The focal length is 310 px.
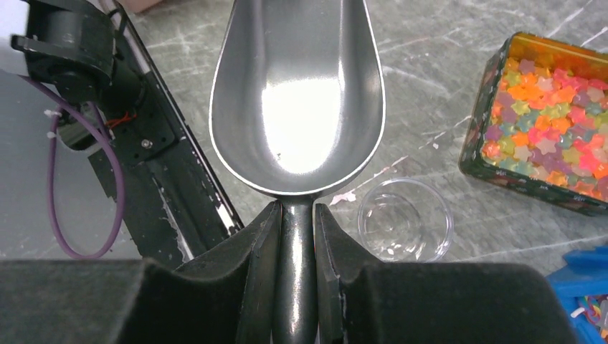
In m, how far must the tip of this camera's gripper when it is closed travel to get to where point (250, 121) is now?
0.05

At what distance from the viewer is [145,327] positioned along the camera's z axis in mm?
31

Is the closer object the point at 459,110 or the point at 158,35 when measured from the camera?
the point at 459,110

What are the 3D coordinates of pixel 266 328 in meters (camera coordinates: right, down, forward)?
(-0.012, 0.043, 0.085)

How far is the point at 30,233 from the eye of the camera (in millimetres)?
392

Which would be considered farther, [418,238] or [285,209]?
[418,238]

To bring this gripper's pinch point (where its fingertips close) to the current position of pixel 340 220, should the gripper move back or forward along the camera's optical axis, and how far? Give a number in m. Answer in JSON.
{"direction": "forward", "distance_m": 0.228}

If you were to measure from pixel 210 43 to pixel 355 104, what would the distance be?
353 millimetres

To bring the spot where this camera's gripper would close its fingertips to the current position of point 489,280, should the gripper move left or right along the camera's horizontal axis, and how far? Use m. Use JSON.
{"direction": "right", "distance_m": 0.025}

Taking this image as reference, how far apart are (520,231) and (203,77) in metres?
0.45

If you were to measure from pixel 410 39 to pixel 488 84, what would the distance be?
119 millimetres

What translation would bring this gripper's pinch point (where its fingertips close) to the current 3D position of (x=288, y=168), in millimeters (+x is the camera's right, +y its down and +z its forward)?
(-5, -20, 12)

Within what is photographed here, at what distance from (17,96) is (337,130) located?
51.2 centimetres

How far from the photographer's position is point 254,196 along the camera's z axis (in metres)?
0.39

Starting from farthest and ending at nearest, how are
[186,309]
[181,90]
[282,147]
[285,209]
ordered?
[181,90]
[282,147]
[285,209]
[186,309]

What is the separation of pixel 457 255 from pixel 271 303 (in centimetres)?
32.7

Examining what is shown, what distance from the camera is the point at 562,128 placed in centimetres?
37.3

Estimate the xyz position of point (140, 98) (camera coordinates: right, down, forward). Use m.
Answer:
(-0.222, -0.094, 0.405)

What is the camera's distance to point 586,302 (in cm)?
28.5

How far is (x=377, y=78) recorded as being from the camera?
0.15 meters

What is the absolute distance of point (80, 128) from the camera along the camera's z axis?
0.41m

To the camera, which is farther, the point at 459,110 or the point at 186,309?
the point at 459,110

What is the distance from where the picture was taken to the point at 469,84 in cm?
40.4

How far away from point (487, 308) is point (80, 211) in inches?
18.84

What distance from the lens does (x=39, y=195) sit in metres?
0.40

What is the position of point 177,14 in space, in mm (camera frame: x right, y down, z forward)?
(-194, -229, 453)

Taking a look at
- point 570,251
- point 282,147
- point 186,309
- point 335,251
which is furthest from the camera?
point 570,251
